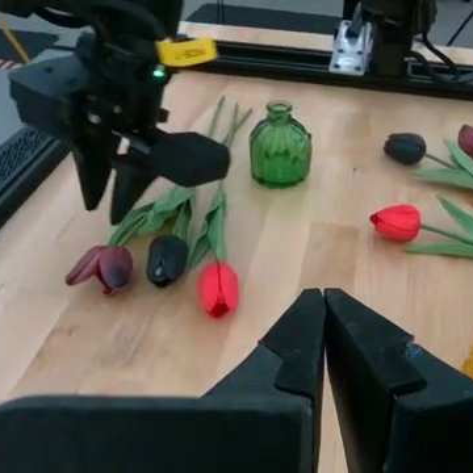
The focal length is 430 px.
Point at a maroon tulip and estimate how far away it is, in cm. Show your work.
Pixel: (105, 263)
Edge pixels: (70, 270), (132, 270)
Span in the image = 132 − 70 = 62 px
Physical span ≈ 5.2 cm
Depth = focal length × physical span ÷ span in the image = 430 × 5.2 ÷ 62 = 36.1 cm
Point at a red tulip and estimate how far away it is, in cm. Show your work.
Pixel: (394, 221)
Edge pixels: (372, 222), (419, 222)
Span in the image = 419 − 372 = 47 px
Physical span ≈ 4.4 cm
Depth = focal length × physical span ÷ span in the image = 430 × 4.4 ÷ 47 = 40.3 cm
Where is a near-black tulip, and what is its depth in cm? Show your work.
Pixel: (167, 248)
Edge pixels: (163, 286), (171, 234)
Span in the image = √((171 − 163)² + (286 − 234)²) = 53 px
Physical span ≈ 4.7 cm
Depth = focal length × physical span ÷ span in the image = 430 × 4.7 ÷ 53 = 38.1 cm
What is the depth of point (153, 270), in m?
0.360
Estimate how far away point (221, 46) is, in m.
0.673
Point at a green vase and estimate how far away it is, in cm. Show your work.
Pixel: (281, 138)
Edge pixels: (280, 101), (280, 187)
Span in the image = 187 − 101 = 86 px
Physical span ≈ 8.8 cm
Depth = focal length × physical span ÷ span in the image = 430 × 8.8 ÷ 86 = 44.0 cm
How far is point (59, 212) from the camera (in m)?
0.437
